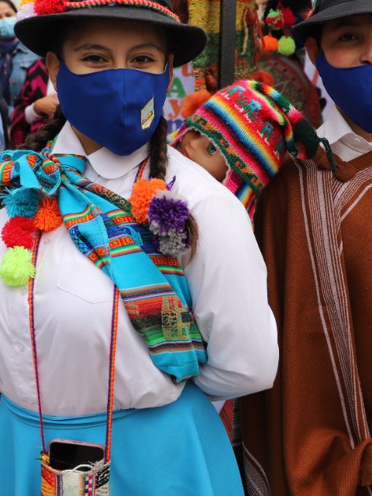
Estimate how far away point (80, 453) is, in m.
1.54
